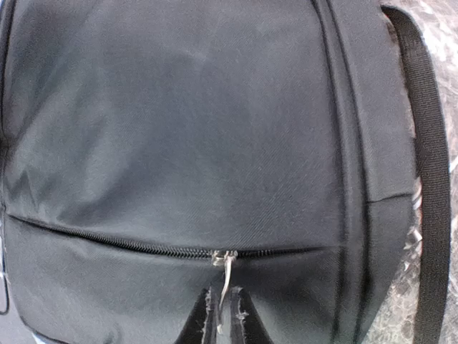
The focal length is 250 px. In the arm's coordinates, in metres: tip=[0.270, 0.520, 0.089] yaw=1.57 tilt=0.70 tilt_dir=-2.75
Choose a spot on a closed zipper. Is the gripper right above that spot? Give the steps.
Closed zipper: pixel (129, 246)
Where the gripper would land: (243, 278)
Offset right in the picture ≈ -0.068 m
Offset up in the picture ≈ 0.016 m
Picture right, in the arm's axes = (cos(yaw), sin(yaw)) = (cos(1.57), sin(1.57)) = (0.001, 1.000)
Picture up, in the arm's axes = (-sin(yaw), cos(yaw)) = (-1.000, 0.001)
Move = offset right × picture right + offset up × picture up = -0.068 × (0.001, 1.000) + 0.016 × (-1.000, 0.001) = (-0.016, -0.068) m
New position = tip + move = (0.270, 0.520) + (-0.016, -0.068) = (0.254, 0.452) m
Distance to move = √((-0.016)² + (-0.068)²) = 0.070 m
Lined up (within 0.02 m)? 0.070 ≥ 0.02, so no
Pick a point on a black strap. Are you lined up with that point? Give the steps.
Black strap: pixel (431, 180)
Where the gripper would land: (243, 278)
Offset right in the picture ≈ 0.129 m
Offset up in the picture ≈ 0.051 m
Picture right, in the arm's axes = (cos(yaw), sin(yaw)) = (cos(1.57), sin(1.57)) = (0.001, 1.000)
Picture up, in the arm's axes = (-sin(yaw), cos(yaw)) = (-1.000, 0.001)
Move = offset right × picture right + offset up × picture up = 0.129 × (0.001, 1.000) + 0.051 × (-1.000, 0.001) = (-0.051, 0.129) m
New position = tip + move = (0.270, 0.520) + (-0.051, 0.129) = (0.219, 0.649) m
Distance to move = √((-0.051)² + 0.129²) = 0.139 m
Lined up (within 0.02 m)? 0.139 ≥ 0.02, so no
